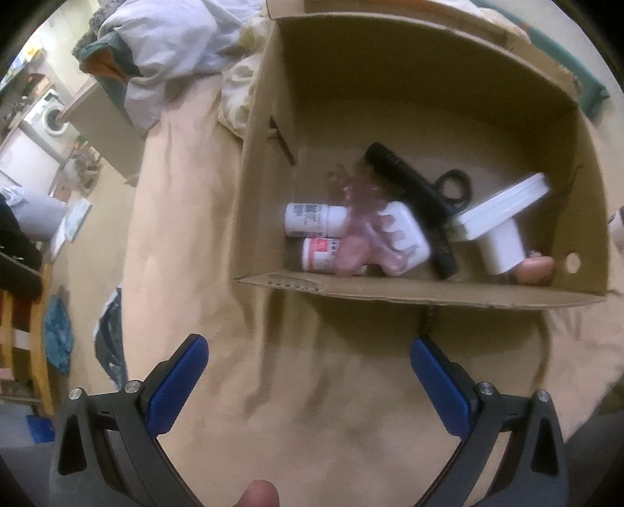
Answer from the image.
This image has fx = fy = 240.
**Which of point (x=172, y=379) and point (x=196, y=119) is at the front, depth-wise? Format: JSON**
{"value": "point (x=172, y=379)"}

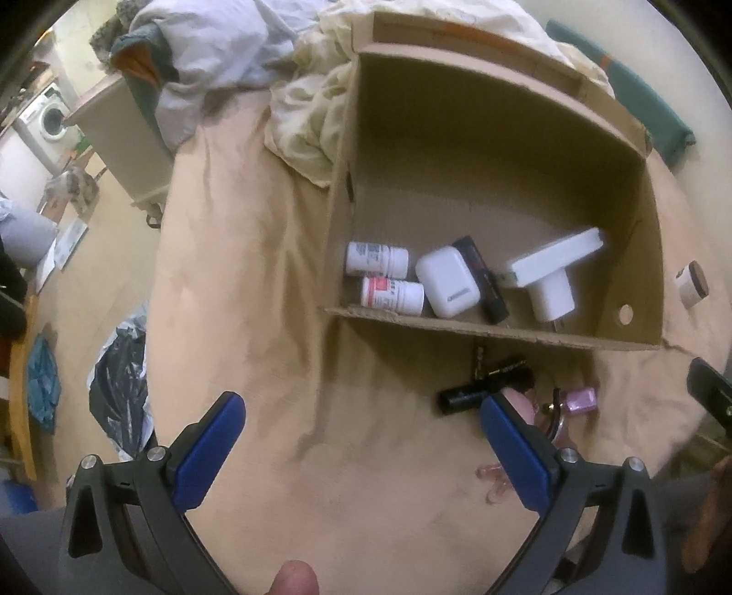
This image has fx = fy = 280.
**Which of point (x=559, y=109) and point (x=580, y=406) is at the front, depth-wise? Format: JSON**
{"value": "point (x=559, y=109)"}

